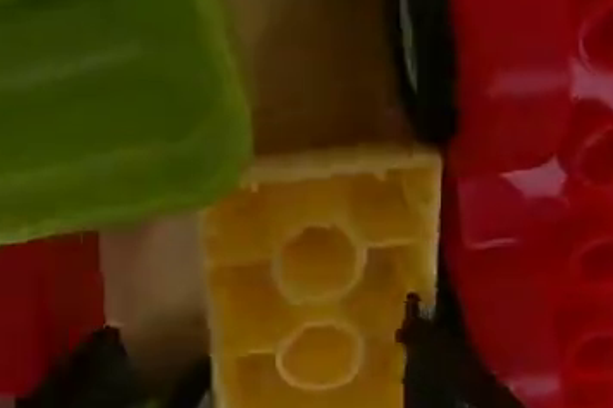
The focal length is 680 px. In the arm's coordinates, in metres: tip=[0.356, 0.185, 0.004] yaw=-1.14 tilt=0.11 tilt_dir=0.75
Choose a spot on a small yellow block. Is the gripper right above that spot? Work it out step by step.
Small yellow block: at (319, 360)
Going straight down, the gripper lands at: (266, 358)
Offset right in the picture ~ 0.008 m
Offset up in the picture ~ 0.000 m
Picture right, in the arm's axes = (cos(yaw), sin(yaw)) = (cos(-1.14), sin(-1.14)) = (0.418, -0.909)
Picture up, in the arm's axes = (-sin(yaw), cos(yaw)) = (0.909, 0.418)
Move = offset right * picture right + offset up * picture up = 0.008 * (0.418, -0.909) + 0.000 * (0.909, 0.418) = (0.003, -0.007) m
Target = tip + move = (0.356, 0.185) + (0.003, -0.007) = (0.359, 0.178) m
Distance to move = sqrt(0.003**2 + (-0.007)**2) = 0.008 m
Lined up (within 0.02 m)? 0.008 < 0.02, so yes
